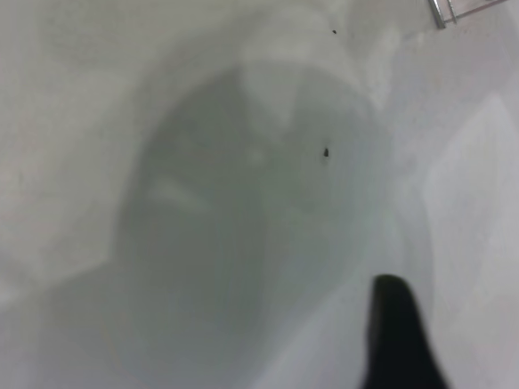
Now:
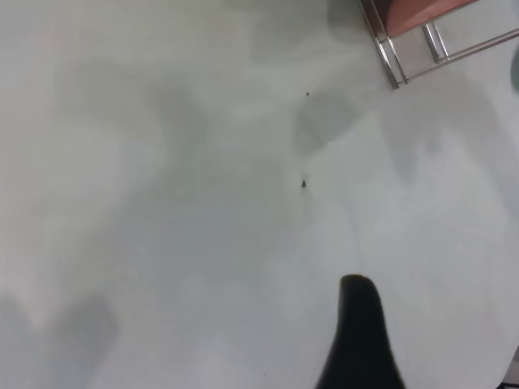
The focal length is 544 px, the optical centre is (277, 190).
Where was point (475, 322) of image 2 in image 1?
[515, 316]
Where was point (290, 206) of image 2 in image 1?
[306, 181]
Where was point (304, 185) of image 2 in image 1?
[326, 154]
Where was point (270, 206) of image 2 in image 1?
[280, 181]
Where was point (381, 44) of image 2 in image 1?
out of view
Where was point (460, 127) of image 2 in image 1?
[510, 82]
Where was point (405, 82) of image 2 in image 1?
[453, 21]
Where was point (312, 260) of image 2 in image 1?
[331, 250]
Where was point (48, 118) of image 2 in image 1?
out of view
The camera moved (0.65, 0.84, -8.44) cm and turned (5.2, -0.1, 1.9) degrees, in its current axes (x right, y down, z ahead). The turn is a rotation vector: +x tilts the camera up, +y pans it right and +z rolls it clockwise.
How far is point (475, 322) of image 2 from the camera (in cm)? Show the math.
Match in image 1: (515, 316)
Lens distortion: small
Corrected for the turn = (515, 316) rotated by (-5.2, 0.1, -1.9) degrees = (527, 361)
Disparity in x = 527 - 475 = 52 px
Pixels from centre = 527 - 277 = 250 px
Depth = (focal length * move right - pixels from centre * move ahead) / disparity = (544 * 0.65 - 250 * (-8.44)) / 52 = (353.6 - (-2110)) / 52 = 2463.6 / 52 = 47.4 cm
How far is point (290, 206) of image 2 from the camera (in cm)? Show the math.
Match in image 1: (306, 181)
Lens distortion: small
Corrected for the turn = (306, 181) rotated by (-5.2, 0.1, -1.9) degrees = (308, 229)
Disparity in y = 229 - 206 = 23 px
Pixels from centre = 229 - 190 = 39 px
Depth = (focal length * move down - pixels from centre * move ahead) / disparity = (544 * 0.84 - 39 * (-8.44)) / 23 = (456.96 - (-329.16)) / 23 = 786.12 / 23 = 34.2 cm
